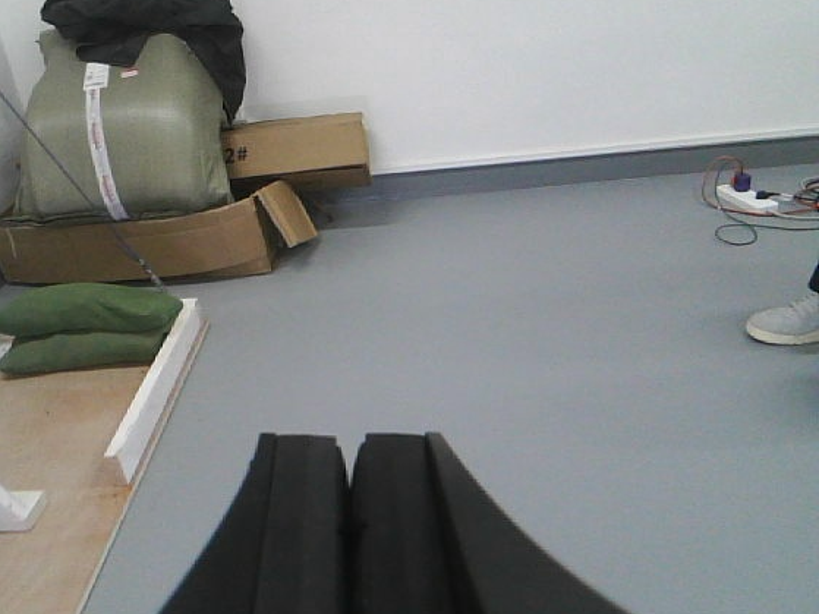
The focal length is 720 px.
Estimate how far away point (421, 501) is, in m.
0.115
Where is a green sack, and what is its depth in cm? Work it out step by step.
Pixel: (65, 307)
Endpoints: (82, 283), (84, 329)
Size in the image = sqrt((84 - 82)**2 + (329 - 283)**2) = 46 px
True size ~ 12.5 cm
Distance from the camera = focal length * true size / size in the image = 720 * 12.5 / 46 = 195.7 cm
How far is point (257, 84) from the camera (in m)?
2.589
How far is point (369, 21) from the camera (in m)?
2.459
